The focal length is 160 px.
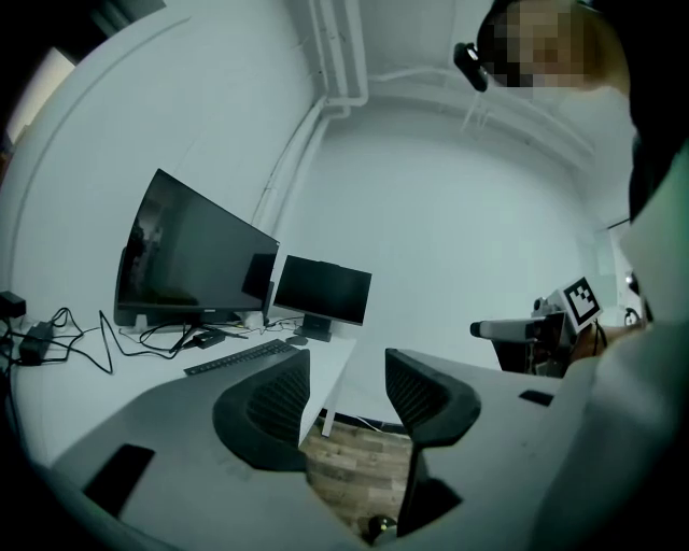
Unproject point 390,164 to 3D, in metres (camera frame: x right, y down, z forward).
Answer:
(0.400, -1.039, 1.330)

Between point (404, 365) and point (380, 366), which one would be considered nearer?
point (404, 365)

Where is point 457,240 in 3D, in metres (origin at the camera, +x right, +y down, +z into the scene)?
(0.872, -0.271, 1.141)

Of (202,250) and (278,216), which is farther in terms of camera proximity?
(278,216)

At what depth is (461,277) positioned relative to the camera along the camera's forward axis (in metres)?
1.092

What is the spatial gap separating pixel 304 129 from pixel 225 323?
1442mm

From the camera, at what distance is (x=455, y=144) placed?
1.306m

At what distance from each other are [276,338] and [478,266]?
1478mm

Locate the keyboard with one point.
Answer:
[239,357]

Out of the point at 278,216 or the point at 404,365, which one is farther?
the point at 278,216

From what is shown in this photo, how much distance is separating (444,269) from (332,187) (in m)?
1.158

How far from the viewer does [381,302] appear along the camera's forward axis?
3.720ft

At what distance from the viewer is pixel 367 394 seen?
1037 millimetres

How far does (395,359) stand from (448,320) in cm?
123.9

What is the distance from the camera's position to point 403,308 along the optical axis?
1.112m

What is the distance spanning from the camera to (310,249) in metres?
1.255

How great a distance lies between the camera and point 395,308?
1.118m

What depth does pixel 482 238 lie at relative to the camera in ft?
3.655
